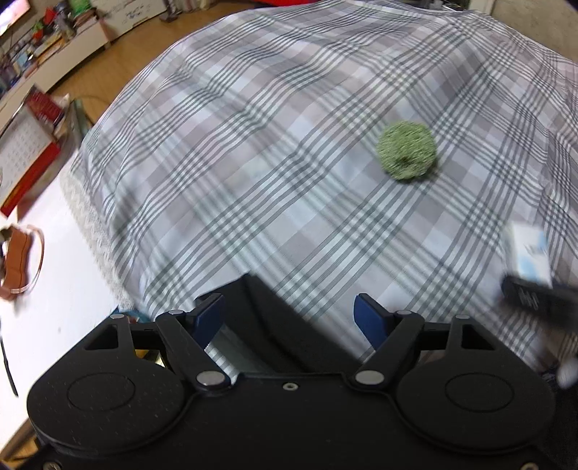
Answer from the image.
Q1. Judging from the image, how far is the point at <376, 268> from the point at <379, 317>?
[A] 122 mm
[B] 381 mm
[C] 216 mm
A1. A

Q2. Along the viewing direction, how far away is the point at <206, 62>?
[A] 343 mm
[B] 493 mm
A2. A

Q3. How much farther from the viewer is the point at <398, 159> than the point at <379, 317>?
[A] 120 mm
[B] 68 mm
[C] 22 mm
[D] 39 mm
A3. A

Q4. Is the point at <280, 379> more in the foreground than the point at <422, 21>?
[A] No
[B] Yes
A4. B

